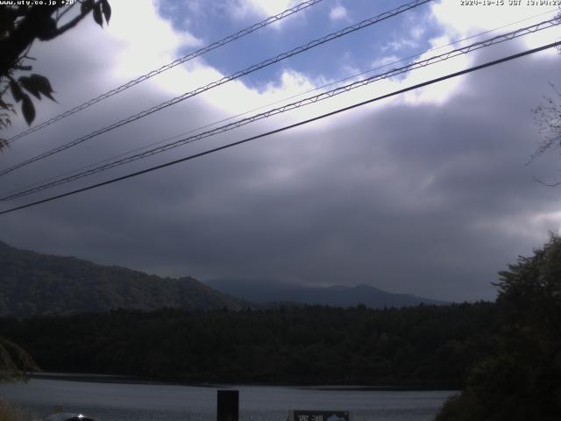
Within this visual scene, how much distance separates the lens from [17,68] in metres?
5.11

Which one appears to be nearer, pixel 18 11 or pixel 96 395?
pixel 18 11

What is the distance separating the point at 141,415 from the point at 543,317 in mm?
37156

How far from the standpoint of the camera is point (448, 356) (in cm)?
7050

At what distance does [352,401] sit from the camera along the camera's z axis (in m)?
67.4

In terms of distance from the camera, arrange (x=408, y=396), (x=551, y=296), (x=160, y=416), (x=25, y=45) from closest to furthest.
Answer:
(x=25, y=45)
(x=551, y=296)
(x=160, y=416)
(x=408, y=396)

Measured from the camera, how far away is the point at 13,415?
57.9ft

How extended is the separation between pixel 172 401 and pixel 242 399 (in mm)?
6880

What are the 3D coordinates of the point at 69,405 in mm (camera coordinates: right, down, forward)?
(-16870, 15607, 58125)

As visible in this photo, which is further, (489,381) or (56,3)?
(489,381)

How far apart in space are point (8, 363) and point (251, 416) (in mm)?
34762

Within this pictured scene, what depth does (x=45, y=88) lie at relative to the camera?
501cm

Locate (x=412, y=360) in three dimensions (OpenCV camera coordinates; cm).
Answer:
(1443, 1644, 7944)

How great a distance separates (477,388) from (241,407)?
37.5 metres

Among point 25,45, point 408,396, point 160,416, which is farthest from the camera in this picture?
point 408,396

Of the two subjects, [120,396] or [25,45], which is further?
[120,396]

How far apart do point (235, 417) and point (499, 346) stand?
37.3 feet

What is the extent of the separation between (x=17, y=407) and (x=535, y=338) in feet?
51.2

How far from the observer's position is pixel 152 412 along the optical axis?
183 ft

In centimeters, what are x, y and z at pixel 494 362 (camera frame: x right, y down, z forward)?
(710, 503, 2405)

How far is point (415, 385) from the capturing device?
257 feet

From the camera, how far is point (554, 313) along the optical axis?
74.2ft

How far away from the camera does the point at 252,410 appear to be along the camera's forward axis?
57.2 m
